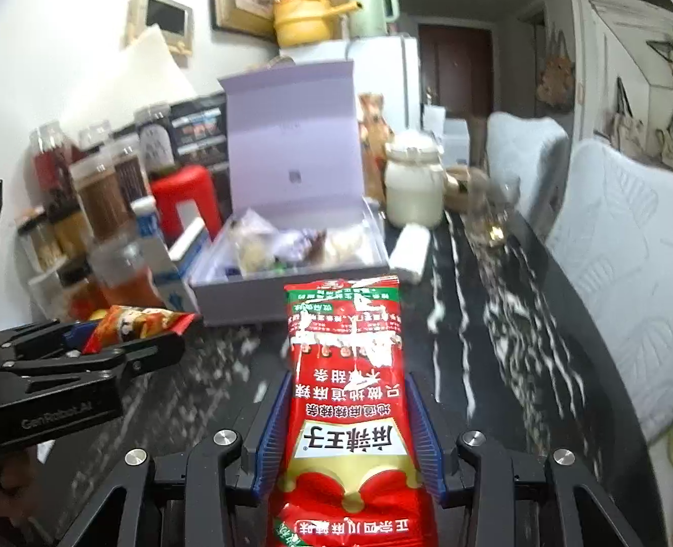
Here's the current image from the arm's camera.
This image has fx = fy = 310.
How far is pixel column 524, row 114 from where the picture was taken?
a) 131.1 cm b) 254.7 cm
b) 254.7 cm
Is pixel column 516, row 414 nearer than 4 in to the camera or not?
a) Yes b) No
b) No
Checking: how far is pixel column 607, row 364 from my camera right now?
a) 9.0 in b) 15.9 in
a) 9.0 in
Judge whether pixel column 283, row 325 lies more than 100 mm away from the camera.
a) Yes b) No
a) Yes
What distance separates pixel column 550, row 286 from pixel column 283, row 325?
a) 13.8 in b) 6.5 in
a) 13.8 in
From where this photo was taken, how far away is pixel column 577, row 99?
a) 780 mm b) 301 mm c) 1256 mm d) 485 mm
c) 1256 mm
